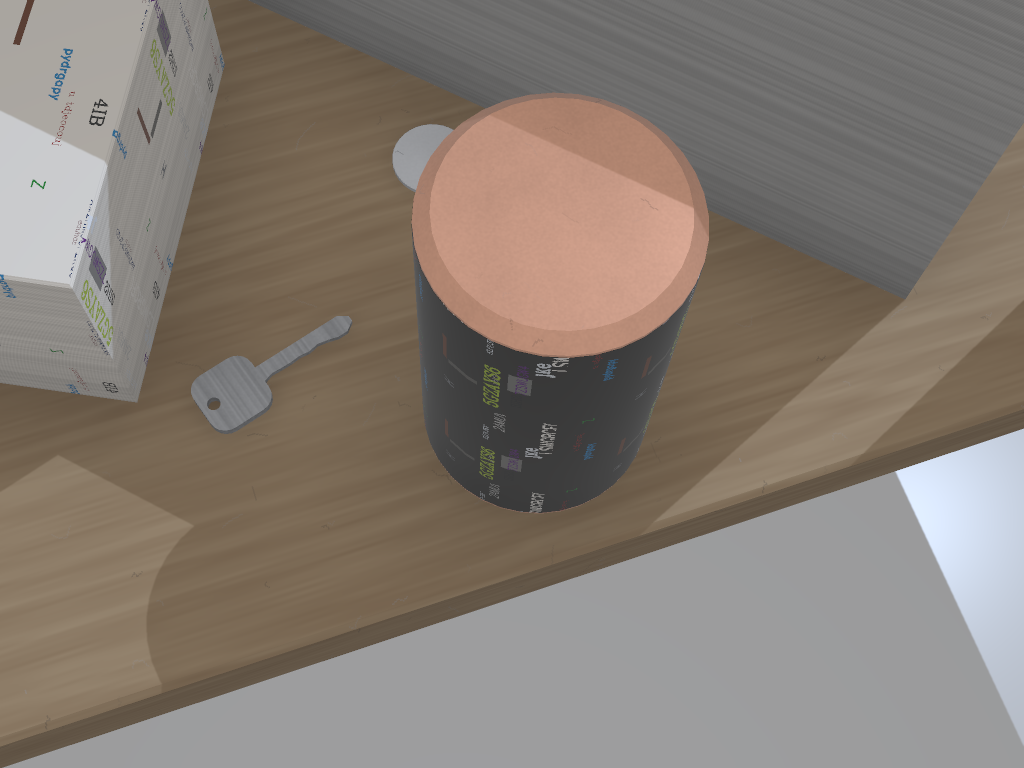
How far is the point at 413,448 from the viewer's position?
419mm

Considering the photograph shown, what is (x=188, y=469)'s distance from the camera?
1.357 feet

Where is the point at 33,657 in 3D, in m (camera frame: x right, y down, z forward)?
(-0.132, 0.075, 0.392)

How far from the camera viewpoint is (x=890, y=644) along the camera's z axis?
1.118 meters

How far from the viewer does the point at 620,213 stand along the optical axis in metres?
0.312

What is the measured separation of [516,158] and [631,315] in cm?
4.5

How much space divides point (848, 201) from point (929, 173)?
3.3cm

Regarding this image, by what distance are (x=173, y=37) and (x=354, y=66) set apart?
78 mm

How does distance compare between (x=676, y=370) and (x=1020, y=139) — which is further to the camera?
(x=1020, y=139)

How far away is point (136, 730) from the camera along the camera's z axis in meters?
1.073

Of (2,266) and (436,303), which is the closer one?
(436,303)

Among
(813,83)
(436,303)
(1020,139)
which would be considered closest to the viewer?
(436,303)

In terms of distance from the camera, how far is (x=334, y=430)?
420 millimetres

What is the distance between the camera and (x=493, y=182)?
0.313m

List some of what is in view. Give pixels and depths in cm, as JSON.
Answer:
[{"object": "key", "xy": [250, 381], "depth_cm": 42.2}]

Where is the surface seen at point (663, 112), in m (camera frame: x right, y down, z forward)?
(0.045, -0.080, 0.418)

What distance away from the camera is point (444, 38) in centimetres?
44.0

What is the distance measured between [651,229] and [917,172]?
4.43 inches
